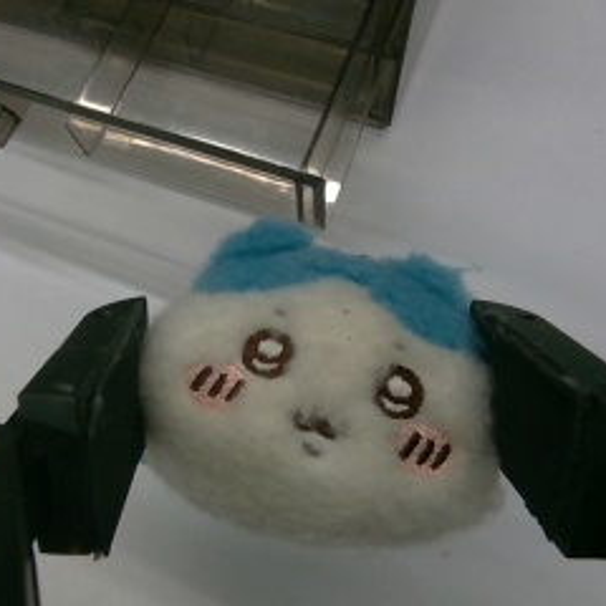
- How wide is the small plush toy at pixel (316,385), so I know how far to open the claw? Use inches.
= 1.9
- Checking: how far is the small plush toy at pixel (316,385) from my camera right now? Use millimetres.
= 69
